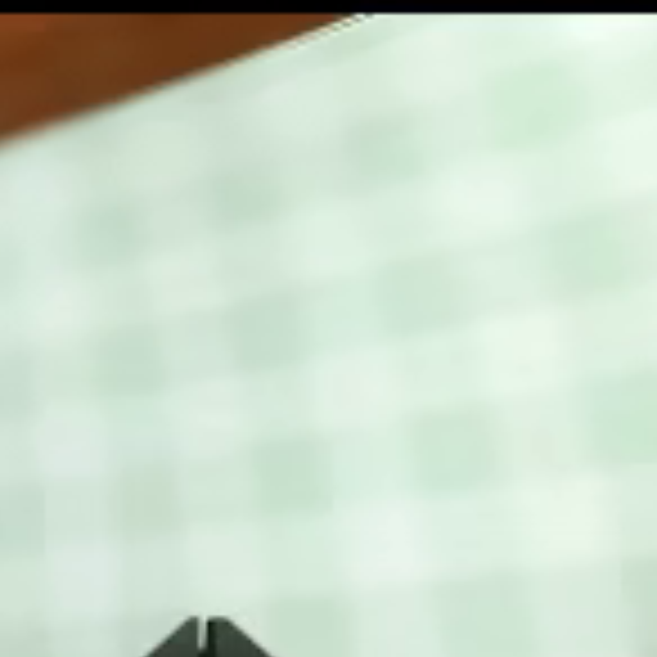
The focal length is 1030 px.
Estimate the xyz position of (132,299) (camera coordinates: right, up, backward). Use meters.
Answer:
(-0.106, 0.017, -0.561)

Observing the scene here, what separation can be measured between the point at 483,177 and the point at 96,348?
0.218 metres

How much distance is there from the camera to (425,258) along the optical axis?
52.6 cm

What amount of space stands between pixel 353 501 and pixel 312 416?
48 millimetres

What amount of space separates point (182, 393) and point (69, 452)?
70 mm

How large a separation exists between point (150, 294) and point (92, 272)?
4.1 cm

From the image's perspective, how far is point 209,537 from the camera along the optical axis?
0.504 meters

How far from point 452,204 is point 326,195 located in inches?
2.60

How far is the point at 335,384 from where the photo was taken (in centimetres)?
51.5

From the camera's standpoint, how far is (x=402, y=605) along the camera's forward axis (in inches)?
18.67

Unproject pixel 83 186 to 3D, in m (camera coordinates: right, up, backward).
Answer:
(-0.141, 0.082, -0.596)

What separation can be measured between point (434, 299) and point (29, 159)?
0.262 metres

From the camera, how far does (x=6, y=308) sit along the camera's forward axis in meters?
0.580

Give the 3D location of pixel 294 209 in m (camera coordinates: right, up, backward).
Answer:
(-0.018, 0.062, -0.555)

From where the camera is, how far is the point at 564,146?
525mm

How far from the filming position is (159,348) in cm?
54.5

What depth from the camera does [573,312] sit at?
499 millimetres

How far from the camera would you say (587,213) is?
51.2cm
